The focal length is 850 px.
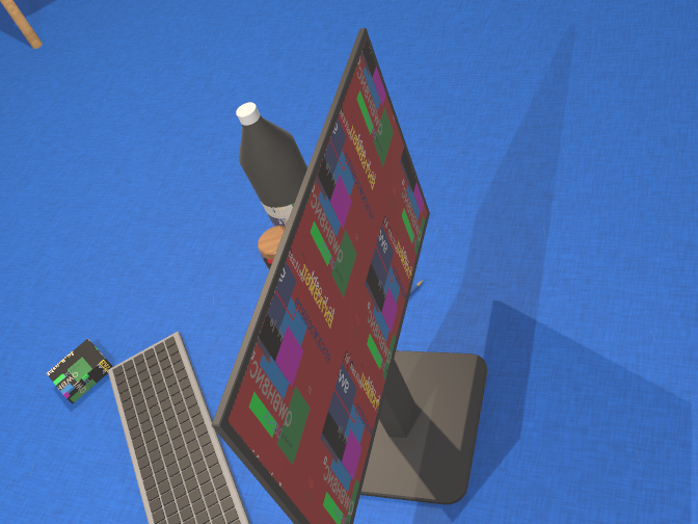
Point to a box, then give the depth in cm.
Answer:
[79,371], 136.3 cm

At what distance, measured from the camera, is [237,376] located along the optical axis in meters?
0.699

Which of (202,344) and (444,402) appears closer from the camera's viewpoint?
(444,402)

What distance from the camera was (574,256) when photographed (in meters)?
1.248

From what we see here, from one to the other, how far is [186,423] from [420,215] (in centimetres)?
46.0

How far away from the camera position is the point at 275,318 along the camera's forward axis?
761 millimetres

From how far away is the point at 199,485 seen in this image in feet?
3.839

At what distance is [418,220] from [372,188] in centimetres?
17.4

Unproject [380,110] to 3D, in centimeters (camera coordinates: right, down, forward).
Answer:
(3.8, -18.0, 101.2)

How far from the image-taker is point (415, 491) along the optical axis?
1.075 meters

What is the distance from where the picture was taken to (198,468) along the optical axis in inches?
46.78

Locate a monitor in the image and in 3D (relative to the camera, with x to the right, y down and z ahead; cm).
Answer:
[349,334], at (0.1, 7.8, 92.1)

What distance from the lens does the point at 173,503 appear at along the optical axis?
1163mm

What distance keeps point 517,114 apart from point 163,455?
81.6 centimetres

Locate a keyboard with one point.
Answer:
(173,439)

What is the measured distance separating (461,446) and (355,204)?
14.41 inches

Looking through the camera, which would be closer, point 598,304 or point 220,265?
point 598,304

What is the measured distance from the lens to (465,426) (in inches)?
43.79

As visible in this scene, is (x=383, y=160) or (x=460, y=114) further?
(x=460, y=114)

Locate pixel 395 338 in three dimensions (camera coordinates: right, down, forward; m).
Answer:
(0.057, 0.095, 1.058)
